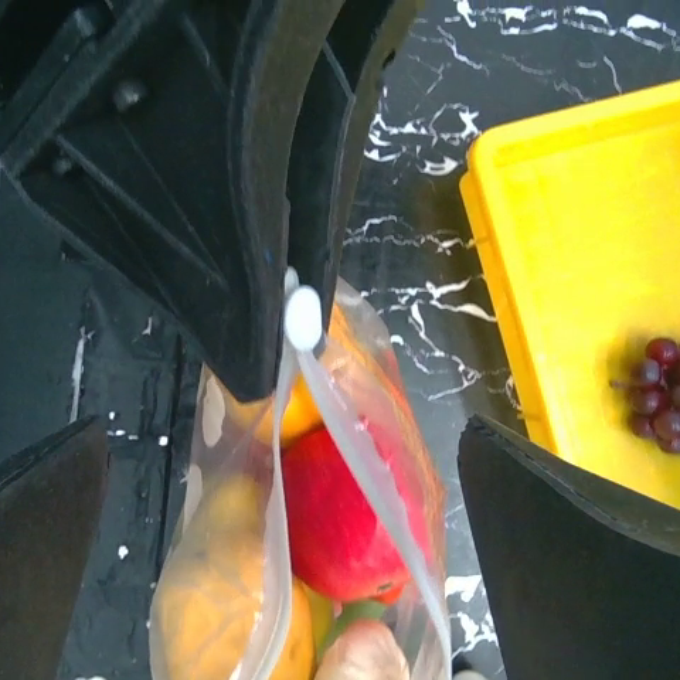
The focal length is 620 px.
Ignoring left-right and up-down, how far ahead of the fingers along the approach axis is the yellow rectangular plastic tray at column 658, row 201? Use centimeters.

About 28.9 cm.

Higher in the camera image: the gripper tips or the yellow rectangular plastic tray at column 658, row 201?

The yellow rectangular plastic tray at column 658, row 201.

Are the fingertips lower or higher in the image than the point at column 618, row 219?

Lower.

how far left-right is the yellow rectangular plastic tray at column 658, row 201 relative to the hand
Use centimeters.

28.0 cm right.

